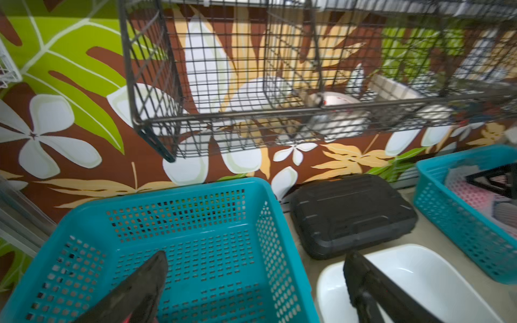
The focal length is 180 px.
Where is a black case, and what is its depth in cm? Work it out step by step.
Pixel: (349, 213)
Endpoints: (343, 178), (363, 247)
Span in the image = √((363 − 343)² + (247 − 178)²) = 72 px
Real span ≈ 14.4 cm
Distance from the camera = focal length × real span ÷ span in the image = 180 × 14.4 ÷ 72 = 36.0 cm
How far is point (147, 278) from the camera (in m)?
0.077
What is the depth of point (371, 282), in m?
0.076
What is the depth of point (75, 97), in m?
0.229
